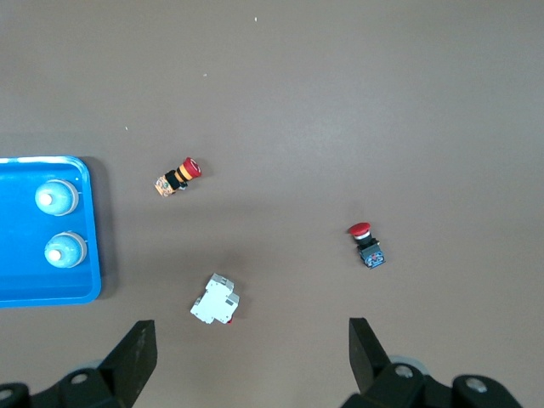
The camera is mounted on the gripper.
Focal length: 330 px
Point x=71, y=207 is 1.0 inches above the table.
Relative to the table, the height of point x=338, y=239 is 0.0 inches.
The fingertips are 17.1 inches off the table.
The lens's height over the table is 23.2 inches.
